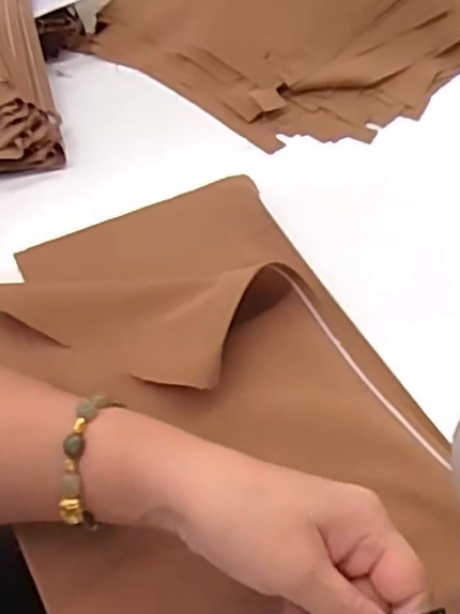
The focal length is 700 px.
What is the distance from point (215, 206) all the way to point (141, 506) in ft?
0.886

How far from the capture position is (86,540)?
1.257 feet

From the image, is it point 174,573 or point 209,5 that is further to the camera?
point 209,5

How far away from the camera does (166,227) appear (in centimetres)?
51.6

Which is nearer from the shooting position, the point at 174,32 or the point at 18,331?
the point at 18,331

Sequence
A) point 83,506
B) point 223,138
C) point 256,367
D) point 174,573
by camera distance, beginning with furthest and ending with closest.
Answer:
1. point 223,138
2. point 256,367
3. point 174,573
4. point 83,506

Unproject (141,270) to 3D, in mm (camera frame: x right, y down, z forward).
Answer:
(-60, -25, 484)

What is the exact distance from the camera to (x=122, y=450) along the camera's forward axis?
328mm

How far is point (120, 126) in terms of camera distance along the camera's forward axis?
608mm

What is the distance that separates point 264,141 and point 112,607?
0.384 meters

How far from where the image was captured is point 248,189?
545 mm

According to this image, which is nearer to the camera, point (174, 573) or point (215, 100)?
point (174, 573)

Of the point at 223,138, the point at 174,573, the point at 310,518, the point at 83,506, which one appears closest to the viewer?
the point at 310,518

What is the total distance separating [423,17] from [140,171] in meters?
0.298

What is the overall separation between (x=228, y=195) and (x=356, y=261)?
0.485 ft

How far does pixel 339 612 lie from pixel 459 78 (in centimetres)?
51.3

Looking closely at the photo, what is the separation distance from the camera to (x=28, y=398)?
365mm

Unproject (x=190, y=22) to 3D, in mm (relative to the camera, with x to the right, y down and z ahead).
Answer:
(-36, -262, 653)

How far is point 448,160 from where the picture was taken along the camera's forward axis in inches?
23.63

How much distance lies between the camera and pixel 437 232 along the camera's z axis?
609mm

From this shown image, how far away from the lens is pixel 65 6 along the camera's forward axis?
0.639 meters

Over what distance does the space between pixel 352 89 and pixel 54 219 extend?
11.05 inches

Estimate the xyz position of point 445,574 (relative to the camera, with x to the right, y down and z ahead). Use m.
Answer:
(0.114, 0.142, 0.363)
